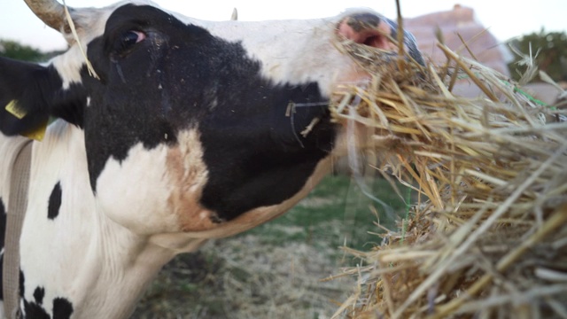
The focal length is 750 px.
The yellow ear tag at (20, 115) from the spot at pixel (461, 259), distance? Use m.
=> Approx. 0.621 m
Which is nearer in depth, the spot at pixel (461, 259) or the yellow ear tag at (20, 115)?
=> The spot at pixel (461, 259)
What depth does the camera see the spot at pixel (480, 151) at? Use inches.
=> Approx. 28.3 in
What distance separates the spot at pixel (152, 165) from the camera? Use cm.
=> Approx. 90.3 cm
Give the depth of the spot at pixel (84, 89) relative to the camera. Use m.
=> Approx. 0.973 m
